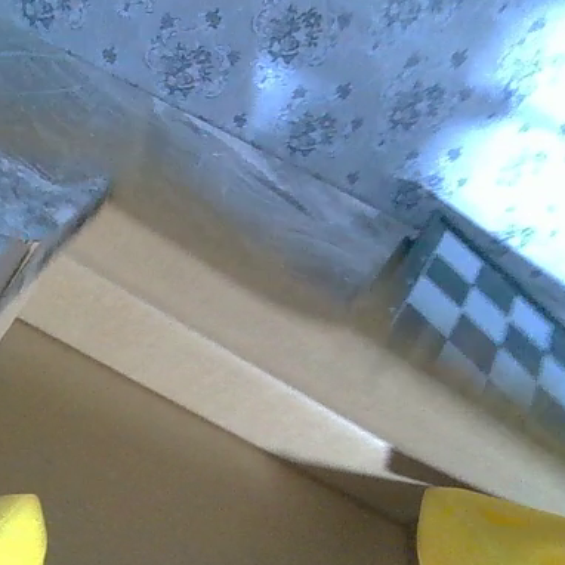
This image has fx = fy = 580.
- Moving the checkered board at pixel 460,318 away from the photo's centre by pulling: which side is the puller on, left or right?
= right
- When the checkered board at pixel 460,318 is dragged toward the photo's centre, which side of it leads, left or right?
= left
